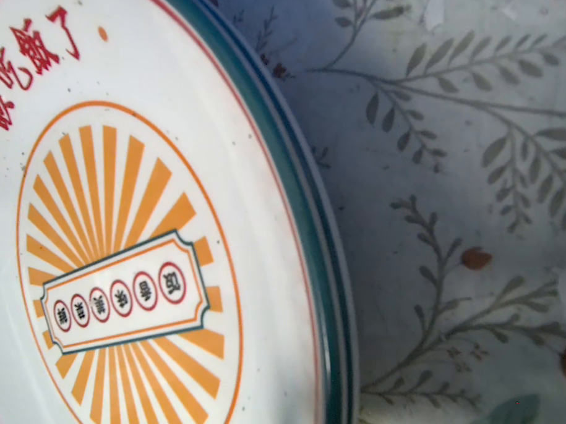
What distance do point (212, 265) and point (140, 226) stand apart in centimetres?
3.4

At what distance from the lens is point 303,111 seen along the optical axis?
0.403ft

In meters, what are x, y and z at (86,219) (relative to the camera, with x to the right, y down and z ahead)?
(-0.071, 0.003, 0.154)

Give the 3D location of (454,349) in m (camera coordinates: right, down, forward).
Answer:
(0.045, 0.034, 0.105)

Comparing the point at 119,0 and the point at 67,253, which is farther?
the point at 67,253

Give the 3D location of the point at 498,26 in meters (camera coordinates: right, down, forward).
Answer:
(0.048, -0.038, 0.093)

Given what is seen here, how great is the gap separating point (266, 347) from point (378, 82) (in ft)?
0.234

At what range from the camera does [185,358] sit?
5.20 inches

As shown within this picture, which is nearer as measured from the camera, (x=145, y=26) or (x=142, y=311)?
(x=145, y=26)

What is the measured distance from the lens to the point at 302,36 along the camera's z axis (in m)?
0.121

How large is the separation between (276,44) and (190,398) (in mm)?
106

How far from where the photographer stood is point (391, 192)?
0.111 meters

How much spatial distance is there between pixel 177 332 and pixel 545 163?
11.1 centimetres

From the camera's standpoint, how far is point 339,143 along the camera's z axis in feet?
0.385

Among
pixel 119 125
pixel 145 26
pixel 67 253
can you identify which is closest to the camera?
pixel 145 26

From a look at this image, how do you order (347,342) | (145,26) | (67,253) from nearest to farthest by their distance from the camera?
(347,342) → (145,26) → (67,253)

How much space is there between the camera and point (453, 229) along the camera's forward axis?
10.3 centimetres

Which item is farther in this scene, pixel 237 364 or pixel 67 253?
pixel 67 253

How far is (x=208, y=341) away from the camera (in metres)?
0.125

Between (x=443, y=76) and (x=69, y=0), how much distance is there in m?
0.104

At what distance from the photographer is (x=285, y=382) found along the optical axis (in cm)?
10.4

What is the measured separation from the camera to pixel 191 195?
121 mm

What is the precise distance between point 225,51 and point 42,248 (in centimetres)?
12.7
